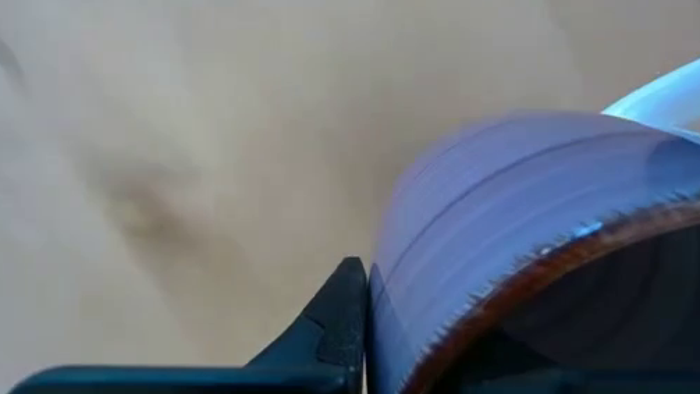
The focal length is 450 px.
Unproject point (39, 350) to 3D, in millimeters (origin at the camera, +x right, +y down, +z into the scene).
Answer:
(-144, 71, 201)

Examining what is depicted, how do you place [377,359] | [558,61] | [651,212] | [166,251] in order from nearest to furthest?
[651,212] → [377,359] → [558,61] → [166,251]

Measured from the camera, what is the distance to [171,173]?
0.179 m

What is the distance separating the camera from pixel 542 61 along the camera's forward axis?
166 millimetres

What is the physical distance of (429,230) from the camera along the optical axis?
0.081 metres

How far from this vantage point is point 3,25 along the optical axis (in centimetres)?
16.6

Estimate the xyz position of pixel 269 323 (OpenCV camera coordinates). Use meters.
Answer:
(-0.035, 0.055, 0.195)

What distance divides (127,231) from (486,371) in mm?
170

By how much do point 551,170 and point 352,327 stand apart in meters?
0.039

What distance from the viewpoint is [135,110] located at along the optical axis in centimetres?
17.3

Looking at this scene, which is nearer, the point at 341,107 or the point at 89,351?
the point at 341,107

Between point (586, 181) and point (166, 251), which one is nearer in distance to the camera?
point (586, 181)

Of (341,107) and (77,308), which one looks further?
(77,308)

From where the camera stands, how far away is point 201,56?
16.7 cm

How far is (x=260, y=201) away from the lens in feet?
0.594

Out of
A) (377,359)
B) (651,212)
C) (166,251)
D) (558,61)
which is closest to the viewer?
(651,212)

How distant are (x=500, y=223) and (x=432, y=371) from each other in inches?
0.91

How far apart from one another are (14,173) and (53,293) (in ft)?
0.181

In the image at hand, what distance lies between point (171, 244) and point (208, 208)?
0.077ft

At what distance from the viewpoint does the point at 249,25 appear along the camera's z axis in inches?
6.47

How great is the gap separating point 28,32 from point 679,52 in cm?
24.2

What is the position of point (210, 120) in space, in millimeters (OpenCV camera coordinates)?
(-54, -30, 173)

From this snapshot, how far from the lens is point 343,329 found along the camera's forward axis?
0.069 m
